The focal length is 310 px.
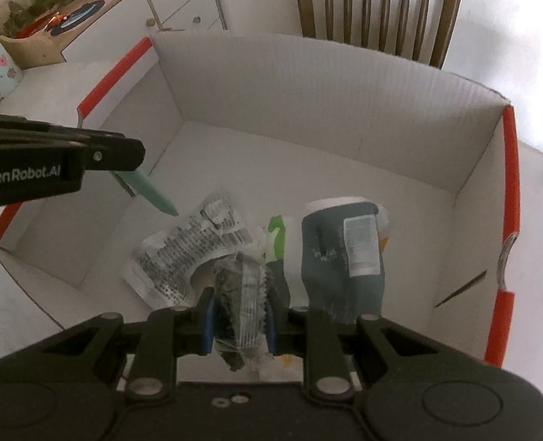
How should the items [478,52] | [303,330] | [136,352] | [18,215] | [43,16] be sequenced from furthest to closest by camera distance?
1. [478,52]
2. [43,16]
3. [18,215]
4. [303,330]
5. [136,352]

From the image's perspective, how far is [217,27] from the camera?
795 mm

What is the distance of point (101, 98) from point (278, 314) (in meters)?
0.190

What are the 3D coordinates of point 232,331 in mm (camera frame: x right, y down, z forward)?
(-14, 42, 114)

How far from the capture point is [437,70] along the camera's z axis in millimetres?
148

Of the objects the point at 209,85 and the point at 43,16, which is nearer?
the point at 209,85

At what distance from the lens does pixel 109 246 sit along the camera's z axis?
0.788 ft

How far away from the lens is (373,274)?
147mm

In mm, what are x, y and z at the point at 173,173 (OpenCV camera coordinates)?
(-86, -42, 266)

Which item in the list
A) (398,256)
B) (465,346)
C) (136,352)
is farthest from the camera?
(398,256)

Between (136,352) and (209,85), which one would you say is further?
(209,85)

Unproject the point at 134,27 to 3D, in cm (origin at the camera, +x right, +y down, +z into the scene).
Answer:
(-29.2, -42.9, 54.9)

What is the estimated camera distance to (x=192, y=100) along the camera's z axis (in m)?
0.261

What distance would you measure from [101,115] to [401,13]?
749 millimetres

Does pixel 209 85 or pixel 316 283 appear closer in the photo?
pixel 316 283

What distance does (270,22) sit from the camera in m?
0.804

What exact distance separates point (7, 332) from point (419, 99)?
0.400 meters

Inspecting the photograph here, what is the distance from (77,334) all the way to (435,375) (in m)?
0.086

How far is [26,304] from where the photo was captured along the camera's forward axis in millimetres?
226

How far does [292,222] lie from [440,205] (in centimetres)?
12.6

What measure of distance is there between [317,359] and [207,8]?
37.06 inches

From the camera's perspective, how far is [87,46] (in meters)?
0.462

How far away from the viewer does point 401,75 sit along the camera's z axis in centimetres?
16.4
